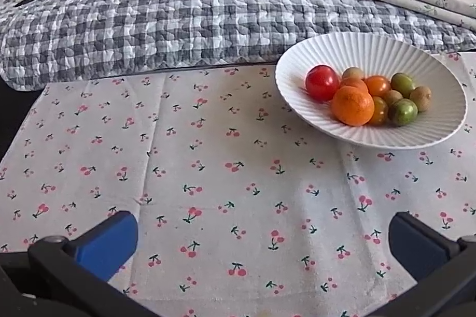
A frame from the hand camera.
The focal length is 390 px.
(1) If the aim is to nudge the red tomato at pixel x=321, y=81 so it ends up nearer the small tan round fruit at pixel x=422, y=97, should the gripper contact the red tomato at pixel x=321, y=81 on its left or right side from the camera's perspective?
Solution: left
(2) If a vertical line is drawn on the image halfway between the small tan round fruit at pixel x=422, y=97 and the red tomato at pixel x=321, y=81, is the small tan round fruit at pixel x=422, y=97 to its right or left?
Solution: right
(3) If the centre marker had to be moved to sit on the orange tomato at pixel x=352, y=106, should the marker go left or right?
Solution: right
